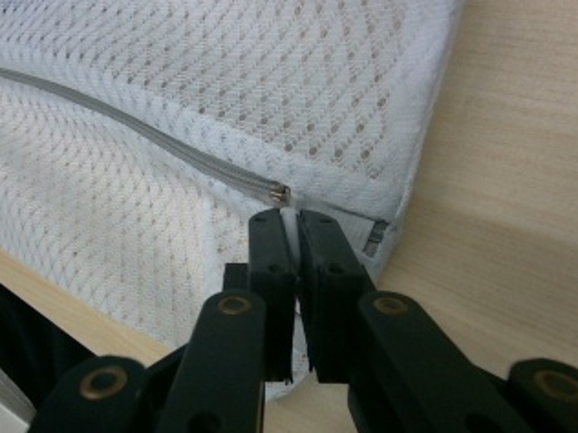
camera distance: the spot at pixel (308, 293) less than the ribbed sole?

can't see any ribbed sole

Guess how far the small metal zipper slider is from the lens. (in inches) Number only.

4.7

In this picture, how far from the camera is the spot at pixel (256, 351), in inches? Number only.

2.3

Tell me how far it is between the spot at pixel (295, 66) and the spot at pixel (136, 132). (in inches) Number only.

2.8

